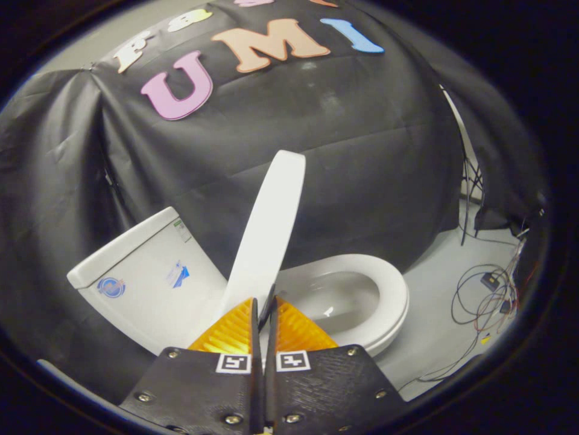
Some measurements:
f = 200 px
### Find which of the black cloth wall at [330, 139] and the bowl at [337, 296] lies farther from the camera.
The black cloth wall

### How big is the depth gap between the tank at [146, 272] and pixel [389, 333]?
1.9 inches

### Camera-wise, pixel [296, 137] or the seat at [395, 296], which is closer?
The seat at [395, 296]

